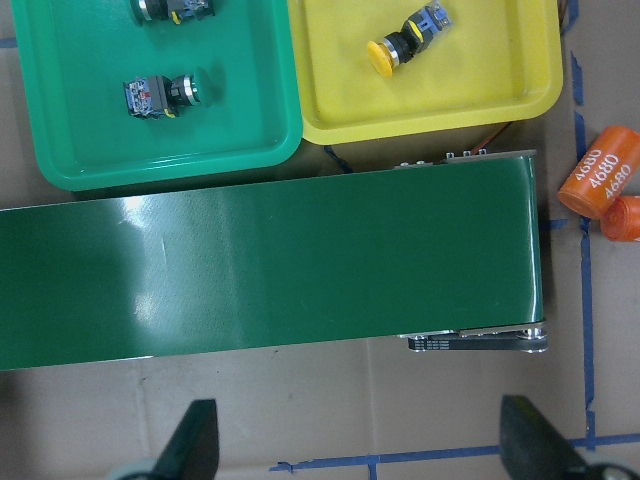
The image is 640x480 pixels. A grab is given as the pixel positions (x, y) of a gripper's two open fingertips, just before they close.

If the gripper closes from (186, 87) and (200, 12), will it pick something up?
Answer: No

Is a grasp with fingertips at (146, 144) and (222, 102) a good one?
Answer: No

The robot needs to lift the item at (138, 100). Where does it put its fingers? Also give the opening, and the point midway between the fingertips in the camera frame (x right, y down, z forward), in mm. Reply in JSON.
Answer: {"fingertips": [[164, 70], [176, 128]], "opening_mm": 58, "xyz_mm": [-156, -139, 465]}

